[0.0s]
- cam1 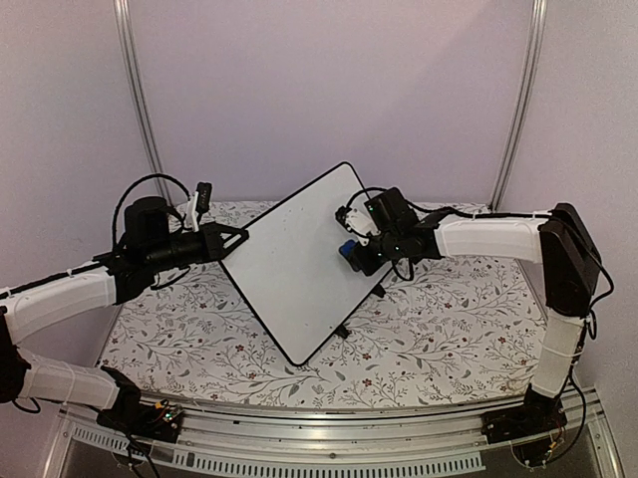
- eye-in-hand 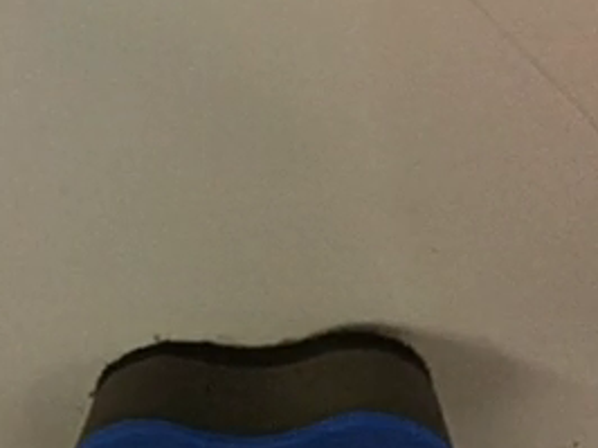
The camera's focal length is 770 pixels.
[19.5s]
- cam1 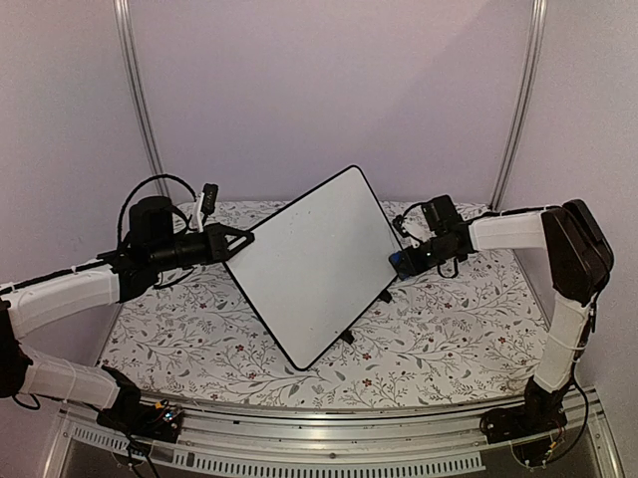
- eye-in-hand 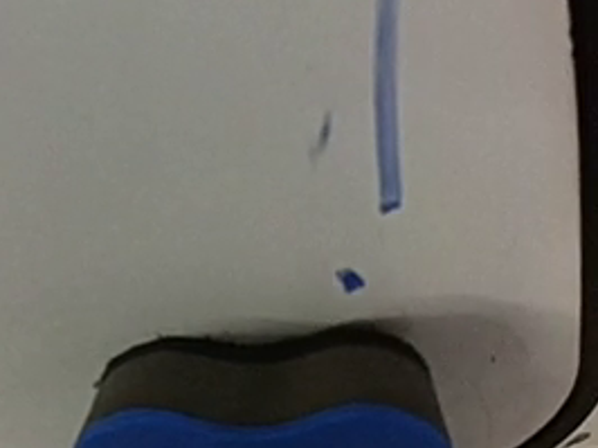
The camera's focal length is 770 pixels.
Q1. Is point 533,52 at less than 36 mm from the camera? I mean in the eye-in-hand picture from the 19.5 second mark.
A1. No.

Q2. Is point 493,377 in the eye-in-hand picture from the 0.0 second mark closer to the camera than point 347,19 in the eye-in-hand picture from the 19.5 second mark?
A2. No.

